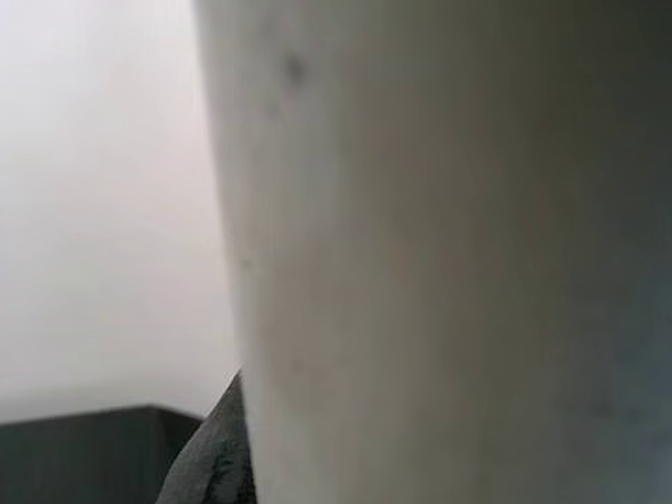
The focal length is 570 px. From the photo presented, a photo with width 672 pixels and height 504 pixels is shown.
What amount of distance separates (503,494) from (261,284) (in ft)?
0.107

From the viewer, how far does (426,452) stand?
0.054m

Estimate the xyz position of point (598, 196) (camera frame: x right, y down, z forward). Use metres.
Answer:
(0.024, -0.005, 0.050)

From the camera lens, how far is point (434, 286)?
0.052 meters

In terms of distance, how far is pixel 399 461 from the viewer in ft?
0.179

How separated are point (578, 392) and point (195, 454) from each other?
1.92 inches

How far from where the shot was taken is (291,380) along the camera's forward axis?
6.1 centimetres

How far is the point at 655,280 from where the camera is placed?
0.051 m

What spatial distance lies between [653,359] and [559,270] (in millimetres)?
13

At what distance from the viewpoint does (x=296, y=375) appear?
0.060m

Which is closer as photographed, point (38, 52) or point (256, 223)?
point (256, 223)

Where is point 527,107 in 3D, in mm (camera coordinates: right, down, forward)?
(16, -12, 49)

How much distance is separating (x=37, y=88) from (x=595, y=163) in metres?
0.528

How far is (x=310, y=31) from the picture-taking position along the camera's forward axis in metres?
0.050

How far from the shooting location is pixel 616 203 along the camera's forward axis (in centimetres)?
5.0

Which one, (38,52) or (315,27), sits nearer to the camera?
(315,27)

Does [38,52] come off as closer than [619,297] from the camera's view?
No

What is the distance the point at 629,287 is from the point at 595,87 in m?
0.018

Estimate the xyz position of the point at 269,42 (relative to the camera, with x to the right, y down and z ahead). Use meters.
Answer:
(-0.006, -0.019, 0.053)

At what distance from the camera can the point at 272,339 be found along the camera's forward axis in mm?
62

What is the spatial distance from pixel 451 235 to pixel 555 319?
0.013 metres
